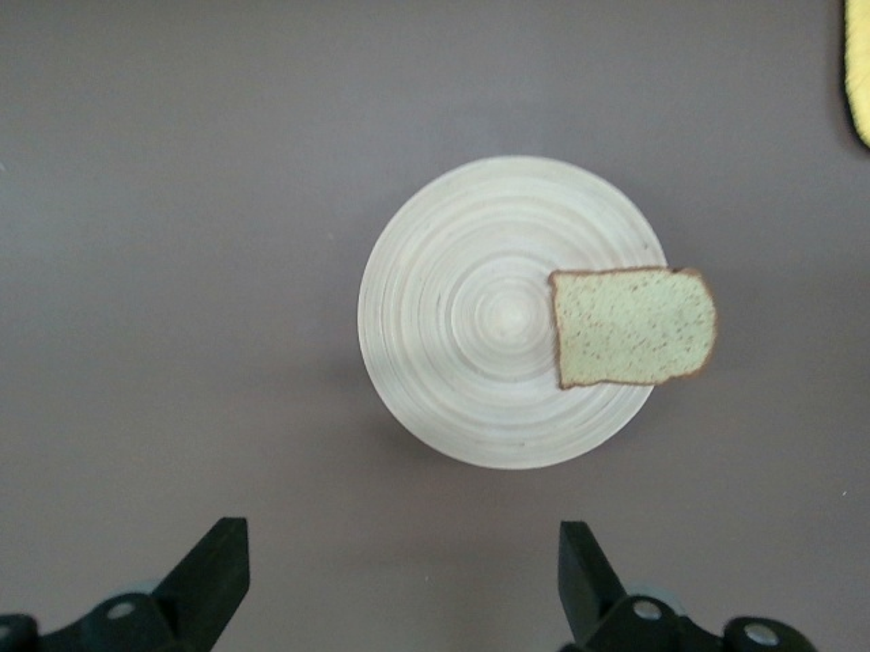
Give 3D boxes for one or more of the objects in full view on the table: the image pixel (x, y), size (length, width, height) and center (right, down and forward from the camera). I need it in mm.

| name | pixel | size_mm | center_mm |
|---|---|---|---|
| white round plate | [457, 332] | [292, 272, 34] | [67, -7, 514] |

